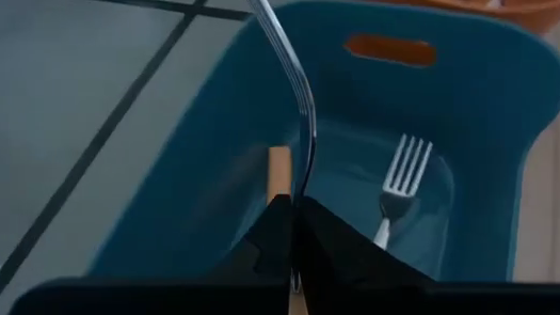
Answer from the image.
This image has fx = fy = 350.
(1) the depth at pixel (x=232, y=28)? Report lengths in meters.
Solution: About 1.74 m.
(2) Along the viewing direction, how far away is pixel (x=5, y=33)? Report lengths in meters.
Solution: About 2.04 m.
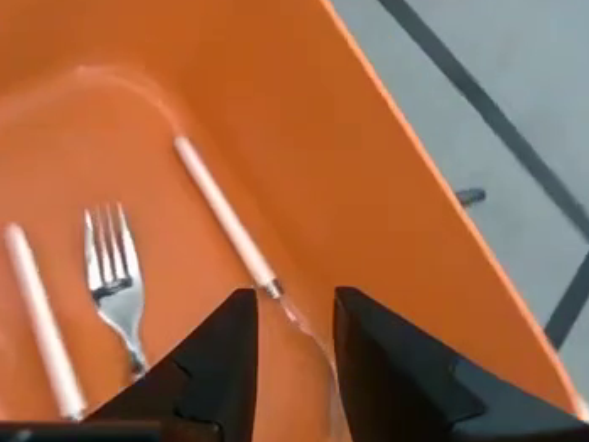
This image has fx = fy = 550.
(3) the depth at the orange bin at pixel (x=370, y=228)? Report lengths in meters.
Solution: About 0.23 m.
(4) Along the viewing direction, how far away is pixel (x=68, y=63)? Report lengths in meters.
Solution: About 0.25 m.
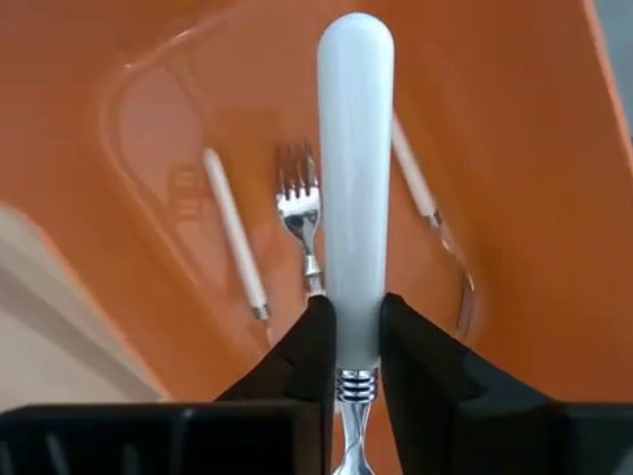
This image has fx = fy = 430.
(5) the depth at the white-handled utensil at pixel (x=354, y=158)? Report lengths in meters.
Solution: About 0.08 m.
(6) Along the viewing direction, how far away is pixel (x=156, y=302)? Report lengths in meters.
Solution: About 0.20 m.
